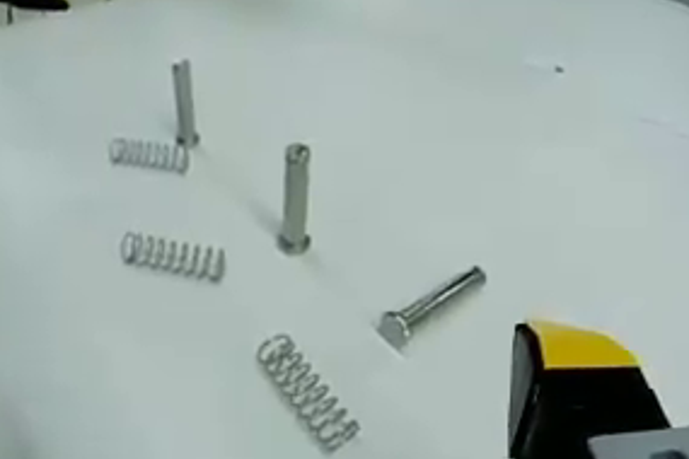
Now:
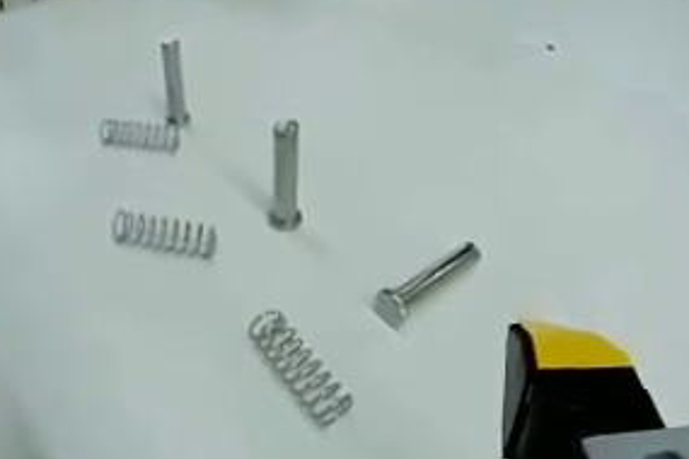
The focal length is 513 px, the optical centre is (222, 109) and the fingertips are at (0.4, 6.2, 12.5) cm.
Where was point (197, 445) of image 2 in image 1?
out of view
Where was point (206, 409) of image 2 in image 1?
[213, 432]
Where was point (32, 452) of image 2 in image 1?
out of view
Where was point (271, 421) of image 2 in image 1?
[277, 445]
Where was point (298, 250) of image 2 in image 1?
[306, 272]
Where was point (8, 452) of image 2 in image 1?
out of view
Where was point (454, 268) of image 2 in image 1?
[459, 290]
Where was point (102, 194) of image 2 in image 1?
[111, 214]
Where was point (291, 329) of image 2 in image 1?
[298, 354]
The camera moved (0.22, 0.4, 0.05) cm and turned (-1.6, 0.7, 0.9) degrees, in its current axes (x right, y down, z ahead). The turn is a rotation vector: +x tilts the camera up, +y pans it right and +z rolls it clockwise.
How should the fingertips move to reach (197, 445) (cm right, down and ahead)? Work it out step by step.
Match in image 1: out of view, so can't triangulate
Depth by eye ≈ 15.5 cm
Right of the camera ≈ -0.9 cm
Down from the camera ≈ 12.1 cm
Offset = (right, down, depth) - fingertips = (-0.9, 12.1, 15.5) - (0.4, 6.2, 12.5) = (-1.3, 5.9, 3.0) cm
Would closing now pinch that exact spot? no
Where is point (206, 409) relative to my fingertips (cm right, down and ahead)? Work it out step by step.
Match in image 1: (213, 432)
Lens distortion: too large to triangulate
Depth by eye ≈ 16.9 cm
Right of the camera ≈ -0.6 cm
Down from the camera ≈ 11.3 cm
Offset = (right, down, depth) - fingertips = (-0.6, 11.3, 16.9) - (0.4, 6.2, 12.5) = (-1.0, 5.1, 4.4) cm
Would closing now pinch that exact spot? no
